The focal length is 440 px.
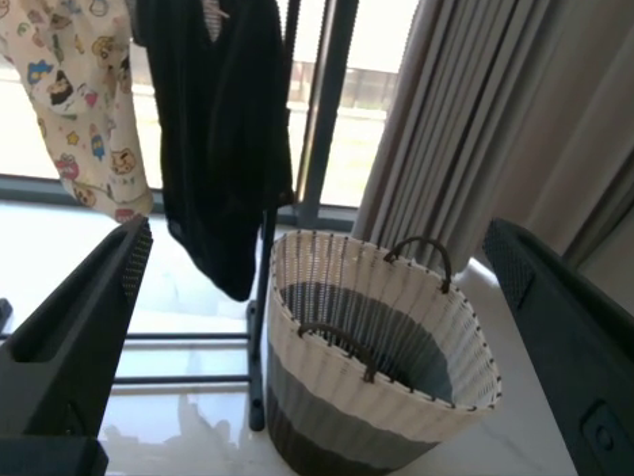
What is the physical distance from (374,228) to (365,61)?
0.54 metres

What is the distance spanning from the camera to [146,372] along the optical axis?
1.16 meters

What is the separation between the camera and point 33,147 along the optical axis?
1.52 metres

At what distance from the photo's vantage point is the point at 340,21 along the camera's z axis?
3.972ft

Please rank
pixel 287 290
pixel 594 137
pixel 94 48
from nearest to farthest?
1. pixel 94 48
2. pixel 287 290
3. pixel 594 137

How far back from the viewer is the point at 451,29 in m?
1.14

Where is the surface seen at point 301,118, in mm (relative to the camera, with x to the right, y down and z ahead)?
(-56, -404, 1485)

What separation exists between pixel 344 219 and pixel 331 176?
175 mm

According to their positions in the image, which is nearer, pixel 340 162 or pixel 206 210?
pixel 206 210

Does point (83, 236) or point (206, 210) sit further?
point (83, 236)

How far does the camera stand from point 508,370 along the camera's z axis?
54.21 inches

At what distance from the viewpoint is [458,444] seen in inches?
45.54

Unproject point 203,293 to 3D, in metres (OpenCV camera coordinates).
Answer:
(-0.371, 0.181, 1.400)

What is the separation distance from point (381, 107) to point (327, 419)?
1.03 m

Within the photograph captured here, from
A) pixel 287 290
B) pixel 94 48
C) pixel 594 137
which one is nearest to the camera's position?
pixel 94 48

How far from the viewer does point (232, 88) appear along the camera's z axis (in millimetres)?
582

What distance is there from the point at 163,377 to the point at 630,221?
1.50 metres

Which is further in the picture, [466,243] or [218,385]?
[466,243]

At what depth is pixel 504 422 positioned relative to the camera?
124.2 centimetres

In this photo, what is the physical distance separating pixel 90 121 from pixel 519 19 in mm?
1051

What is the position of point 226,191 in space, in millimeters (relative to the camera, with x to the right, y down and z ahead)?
(-146, -74, 696)

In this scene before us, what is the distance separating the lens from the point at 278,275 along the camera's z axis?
0.95 meters

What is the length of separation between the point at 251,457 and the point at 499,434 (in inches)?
26.46
